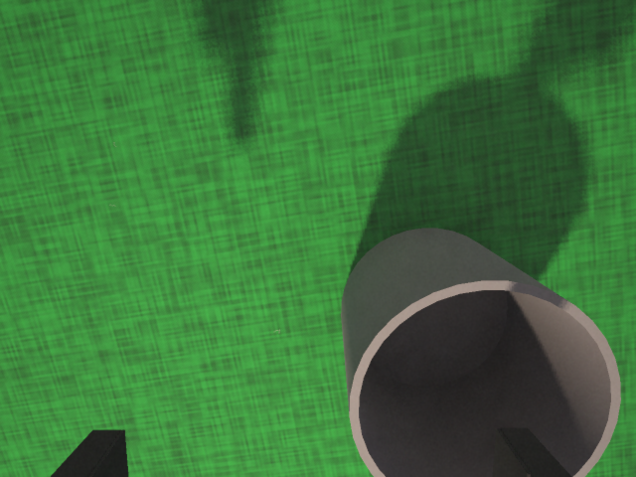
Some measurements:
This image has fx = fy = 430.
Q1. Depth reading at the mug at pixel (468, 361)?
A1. ~22.1 cm

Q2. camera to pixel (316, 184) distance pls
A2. ~20.7 cm

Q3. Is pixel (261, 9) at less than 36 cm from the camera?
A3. yes

